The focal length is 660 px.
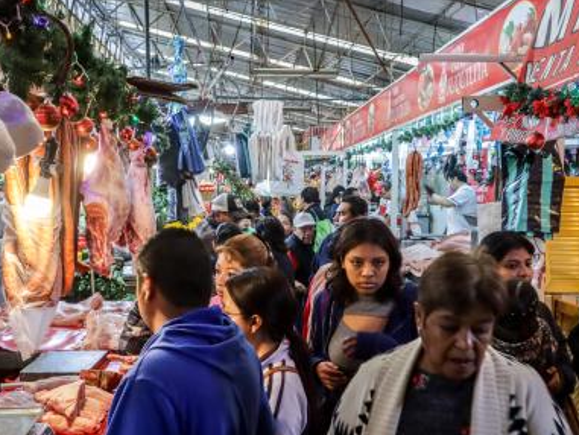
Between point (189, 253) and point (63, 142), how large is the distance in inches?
59.7

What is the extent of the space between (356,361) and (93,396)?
1.27 m

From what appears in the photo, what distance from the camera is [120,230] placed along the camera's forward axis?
4187mm

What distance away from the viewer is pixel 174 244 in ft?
6.59

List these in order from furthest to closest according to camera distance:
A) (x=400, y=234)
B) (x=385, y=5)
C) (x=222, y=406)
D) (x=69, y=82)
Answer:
(x=385, y=5), (x=400, y=234), (x=69, y=82), (x=222, y=406)

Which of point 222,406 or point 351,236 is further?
point 351,236

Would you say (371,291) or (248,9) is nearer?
(371,291)

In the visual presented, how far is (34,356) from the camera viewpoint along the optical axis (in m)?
3.77

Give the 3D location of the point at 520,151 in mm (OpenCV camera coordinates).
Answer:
(2056, -584, 6183)

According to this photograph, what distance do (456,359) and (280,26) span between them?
15.5m

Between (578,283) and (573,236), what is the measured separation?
437 millimetres

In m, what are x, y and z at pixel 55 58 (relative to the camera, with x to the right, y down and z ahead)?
(-1.00, -0.68, 2.76)

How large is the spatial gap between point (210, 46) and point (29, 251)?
55.0ft

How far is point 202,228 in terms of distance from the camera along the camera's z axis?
8201 millimetres

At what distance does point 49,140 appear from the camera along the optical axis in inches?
121

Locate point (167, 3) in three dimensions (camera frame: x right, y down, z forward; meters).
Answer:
(-2.97, -5.18, 16.02)

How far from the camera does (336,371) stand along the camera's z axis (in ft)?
10.2

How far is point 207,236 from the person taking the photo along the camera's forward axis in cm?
751

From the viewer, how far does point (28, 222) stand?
311 cm

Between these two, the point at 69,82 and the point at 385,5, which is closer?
the point at 69,82

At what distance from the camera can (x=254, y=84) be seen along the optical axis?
22.7m

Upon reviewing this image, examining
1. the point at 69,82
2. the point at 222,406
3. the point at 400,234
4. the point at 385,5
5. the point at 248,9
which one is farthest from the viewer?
the point at 248,9

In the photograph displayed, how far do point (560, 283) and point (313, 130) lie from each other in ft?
73.9
